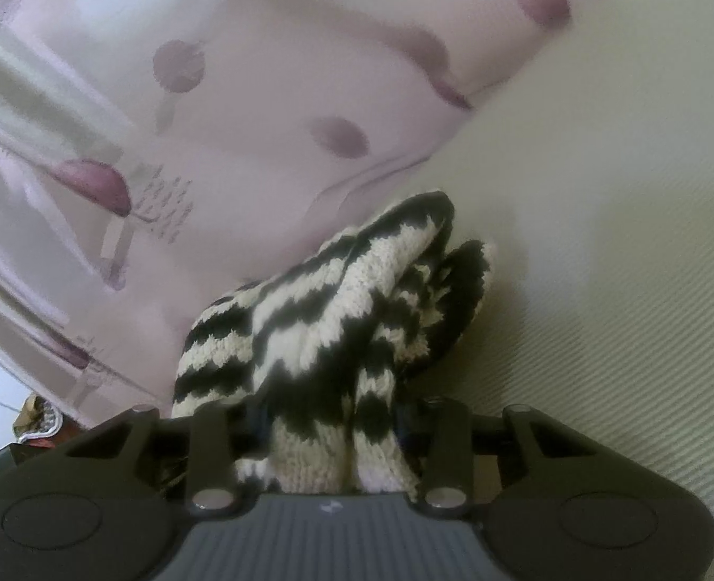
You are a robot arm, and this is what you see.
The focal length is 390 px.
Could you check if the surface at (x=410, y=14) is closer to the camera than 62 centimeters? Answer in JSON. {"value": true}
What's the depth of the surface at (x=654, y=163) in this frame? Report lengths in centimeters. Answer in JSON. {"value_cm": 14.7}
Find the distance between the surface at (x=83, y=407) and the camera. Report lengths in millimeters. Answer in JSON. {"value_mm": 1010}
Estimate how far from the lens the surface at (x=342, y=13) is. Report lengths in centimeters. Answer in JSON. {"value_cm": 33.8}
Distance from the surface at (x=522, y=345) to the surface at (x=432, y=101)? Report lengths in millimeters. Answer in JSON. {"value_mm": 347}
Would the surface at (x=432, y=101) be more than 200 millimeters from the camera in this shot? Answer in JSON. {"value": true}
